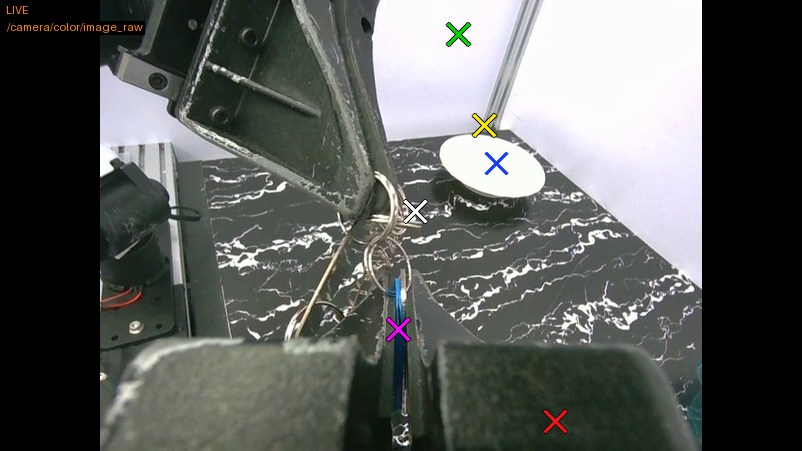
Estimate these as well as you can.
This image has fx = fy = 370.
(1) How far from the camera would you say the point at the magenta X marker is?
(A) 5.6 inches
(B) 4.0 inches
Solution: (B)
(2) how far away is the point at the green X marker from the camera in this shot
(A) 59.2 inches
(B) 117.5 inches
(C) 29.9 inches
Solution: (C)
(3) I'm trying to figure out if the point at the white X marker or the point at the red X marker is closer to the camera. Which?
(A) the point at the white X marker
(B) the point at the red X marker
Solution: (B)
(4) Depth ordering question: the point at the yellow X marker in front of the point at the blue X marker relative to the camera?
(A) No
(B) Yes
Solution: (A)
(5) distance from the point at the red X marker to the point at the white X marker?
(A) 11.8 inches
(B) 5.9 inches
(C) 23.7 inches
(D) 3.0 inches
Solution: (C)
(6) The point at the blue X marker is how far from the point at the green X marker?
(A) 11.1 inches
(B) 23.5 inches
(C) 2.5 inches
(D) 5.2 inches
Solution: (A)
